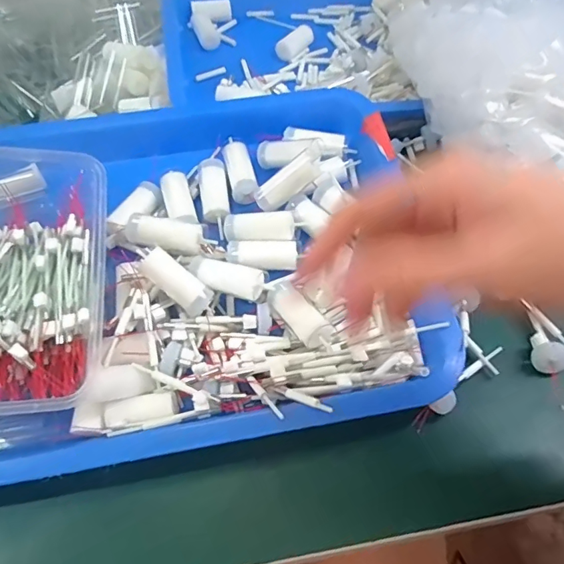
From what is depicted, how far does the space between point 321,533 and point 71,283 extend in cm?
21.0

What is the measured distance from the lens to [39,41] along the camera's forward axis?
0.546 metres

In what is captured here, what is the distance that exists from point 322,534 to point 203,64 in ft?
1.368

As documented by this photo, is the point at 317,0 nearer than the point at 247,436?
No

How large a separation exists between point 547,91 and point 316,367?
241mm

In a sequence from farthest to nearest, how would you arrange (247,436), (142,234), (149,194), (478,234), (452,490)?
(149,194)
(142,234)
(452,490)
(247,436)
(478,234)

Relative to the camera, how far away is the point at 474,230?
0.170 m

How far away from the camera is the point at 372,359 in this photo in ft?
0.995

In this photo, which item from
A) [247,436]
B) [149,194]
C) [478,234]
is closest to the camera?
[478,234]

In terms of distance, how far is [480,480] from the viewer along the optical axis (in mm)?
292

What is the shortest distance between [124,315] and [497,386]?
234 mm

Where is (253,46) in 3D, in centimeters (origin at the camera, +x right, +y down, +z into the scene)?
(-2.9, -23.7, 49.2)

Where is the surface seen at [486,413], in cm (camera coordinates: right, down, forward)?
(12.6, 8.1, 30.1)

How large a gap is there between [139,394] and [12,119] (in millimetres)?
354

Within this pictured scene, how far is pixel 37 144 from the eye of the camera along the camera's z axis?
359mm

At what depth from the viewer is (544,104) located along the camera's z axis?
1.089 feet

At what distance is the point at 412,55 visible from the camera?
41.1cm

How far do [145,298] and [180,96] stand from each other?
19.8 centimetres

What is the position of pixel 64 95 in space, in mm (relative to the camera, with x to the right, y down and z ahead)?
(-199, -171, 448)

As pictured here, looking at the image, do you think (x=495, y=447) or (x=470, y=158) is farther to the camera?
(x=495, y=447)

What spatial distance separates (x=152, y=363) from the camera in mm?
296

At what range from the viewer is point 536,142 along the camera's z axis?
333 millimetres

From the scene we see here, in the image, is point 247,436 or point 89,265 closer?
point 247,436
